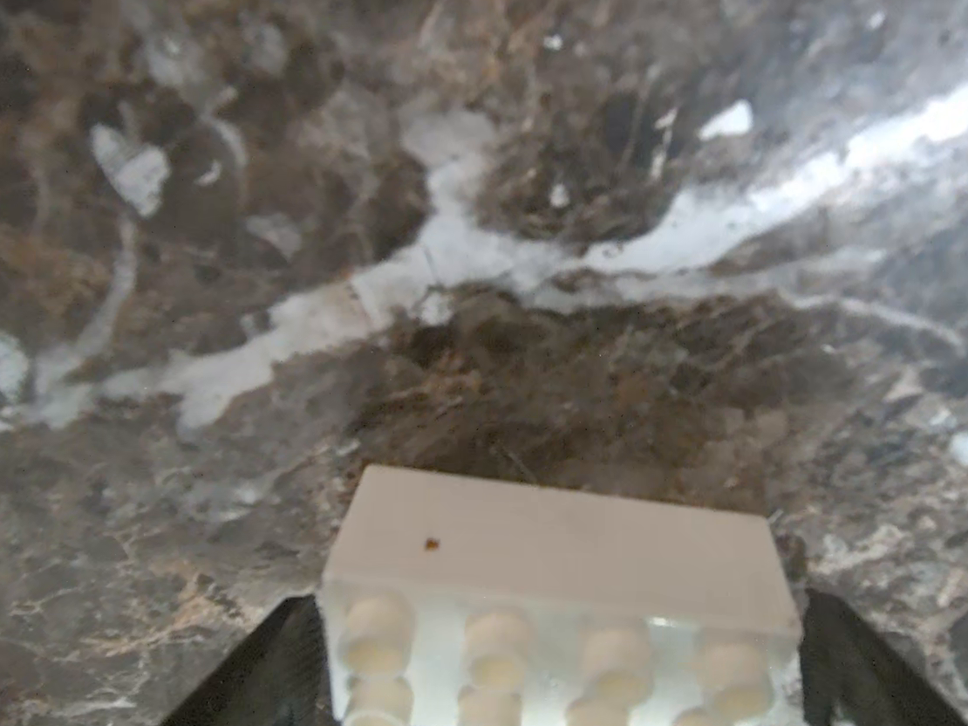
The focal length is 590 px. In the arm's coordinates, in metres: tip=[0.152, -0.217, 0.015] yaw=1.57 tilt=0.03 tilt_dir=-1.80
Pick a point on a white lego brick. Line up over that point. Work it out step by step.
White lego brick: at (545, 557)
Going straight down, the gripper lands at: (560, 632)
Gap right in the image ≈ -0.002 m
Gap up in the image ≈ 0.020 m
Image right, in the arm's axes = (cos(yaw), sin(yaw)) = (cos(1.57), sin(1.57)) = (0.001, 1.000)
Image up, in the arm's axes = (-sin(yaw), cos(yaw)) = (-1.000, 0.001)
Move = gap right × image right + gap up × image up = -0.002 × (0.001, 1.000) + 0.020 × (-1.000, 0.001) = (-0.020, -0.002) m
Goal = tip + move = (0.152, -0.217) + (-0.020, -0.002) = (0.132, -0.219) m
Distance to move = √((-0.020)² + (-0.002)²) = 0.02010 m
Lined up already (within 0.02 m)? 0.02010 ≥ 0.02, so no
